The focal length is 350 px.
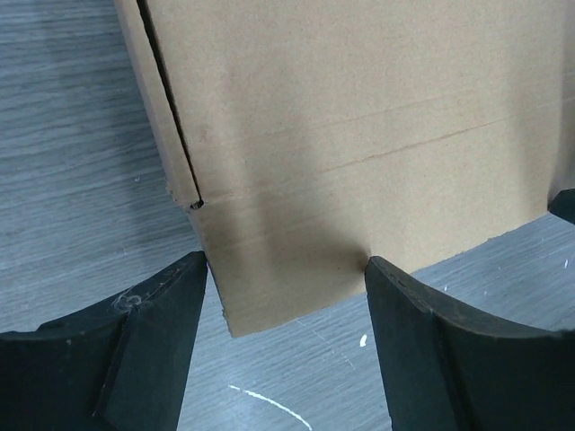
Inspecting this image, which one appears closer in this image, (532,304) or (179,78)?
(179,78)

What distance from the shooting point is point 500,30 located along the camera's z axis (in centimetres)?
15.1

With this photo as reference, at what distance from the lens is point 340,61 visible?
0.125 meters

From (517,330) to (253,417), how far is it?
0.651 ft

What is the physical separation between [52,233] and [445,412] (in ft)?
0.539

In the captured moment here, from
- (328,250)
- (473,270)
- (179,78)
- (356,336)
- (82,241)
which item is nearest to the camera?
(179,78)

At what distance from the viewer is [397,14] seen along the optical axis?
0.427 ft

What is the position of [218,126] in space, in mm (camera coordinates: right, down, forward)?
(-23, -30, 115)

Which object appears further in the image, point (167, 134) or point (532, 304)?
point (532, 304)

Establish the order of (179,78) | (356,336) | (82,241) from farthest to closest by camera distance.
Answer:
(356,336)
(82,241)
(179,78)

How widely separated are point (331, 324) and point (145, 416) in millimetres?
159

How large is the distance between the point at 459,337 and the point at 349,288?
8.2 cm

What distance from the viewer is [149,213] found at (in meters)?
0.171

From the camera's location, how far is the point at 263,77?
116 mm

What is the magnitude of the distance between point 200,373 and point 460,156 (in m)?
0.178

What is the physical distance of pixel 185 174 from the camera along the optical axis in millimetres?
115

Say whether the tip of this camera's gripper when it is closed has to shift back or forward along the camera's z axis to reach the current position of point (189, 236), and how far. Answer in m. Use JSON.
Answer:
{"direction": "forward", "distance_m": 0.032}

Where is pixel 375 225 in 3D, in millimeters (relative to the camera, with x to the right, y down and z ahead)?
(37, 4, 146)

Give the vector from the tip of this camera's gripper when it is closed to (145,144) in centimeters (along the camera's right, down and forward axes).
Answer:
(-6.4, -5.1, 1.4)

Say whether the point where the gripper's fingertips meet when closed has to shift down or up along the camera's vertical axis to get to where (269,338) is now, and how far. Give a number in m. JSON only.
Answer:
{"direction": "down", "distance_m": 0.057}

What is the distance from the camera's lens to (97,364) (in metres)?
0.066

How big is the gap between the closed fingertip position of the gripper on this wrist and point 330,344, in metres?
0.114

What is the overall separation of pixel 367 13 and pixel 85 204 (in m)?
0.142

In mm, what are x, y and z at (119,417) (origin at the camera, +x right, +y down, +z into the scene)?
(-37, 44, 77)

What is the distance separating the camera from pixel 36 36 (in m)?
0.139

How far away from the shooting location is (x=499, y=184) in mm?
169

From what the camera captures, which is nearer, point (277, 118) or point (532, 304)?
point (277, 118)
